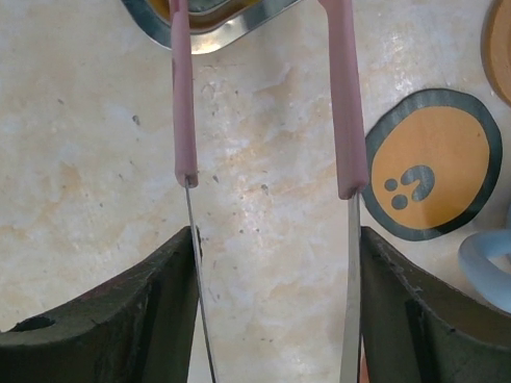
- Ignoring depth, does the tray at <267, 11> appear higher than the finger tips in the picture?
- yes
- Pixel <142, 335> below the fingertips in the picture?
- yes
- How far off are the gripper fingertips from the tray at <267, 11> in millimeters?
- ~131 mm
